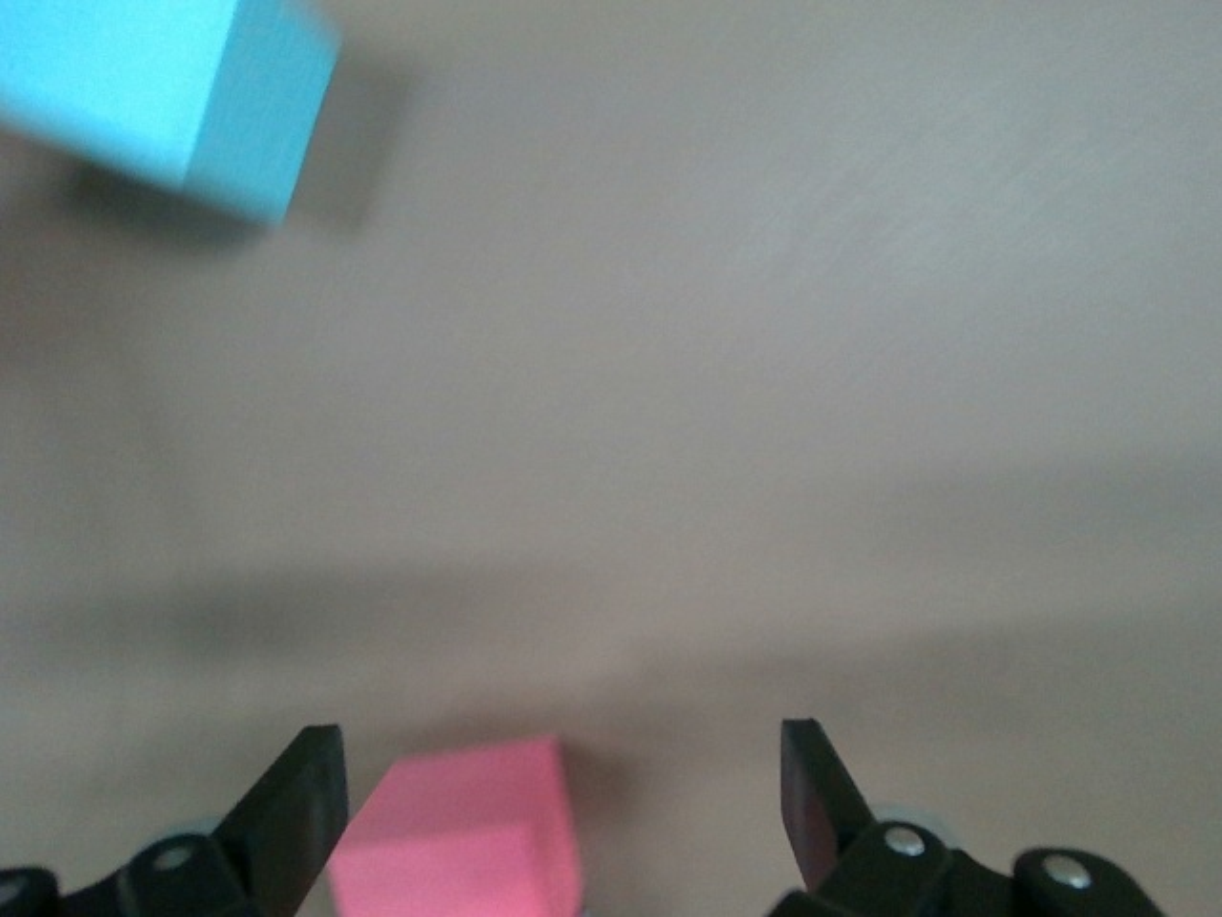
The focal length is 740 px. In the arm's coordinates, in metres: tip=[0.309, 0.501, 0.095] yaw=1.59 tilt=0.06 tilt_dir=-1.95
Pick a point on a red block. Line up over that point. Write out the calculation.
Red block: pixel (459, 831)
Where the gripper would land: (597, 605)
Error right in the image ≈ -0.038 m
Error up in the image ≈ -0.053 m
Image right, in the arm's axes = (cos(yaw), sin(yaw)) = (cos(1.59), sin(1.59)) = (-0.019, 1.000)
Image up, in the arm's axes = (-sin(yaw), cos(yaw)) = (-1.000, -0.019)
Move = error right * image right + error up * image up = -0.038 * (-0.019, 1.000) + (-0.053) * (-1.000, -0.019) = (0.054, -0.037) m
New position = tip + move = (0.309, 0.501) + (0.054, -0.037) = (0.363, 0.464) m
Distance to move = sqrt(0.054^2 + (-0.037)^2) = 0.065 m
Lined up before the move (within 0.02 m)? 0.065 >= 0.02, so no
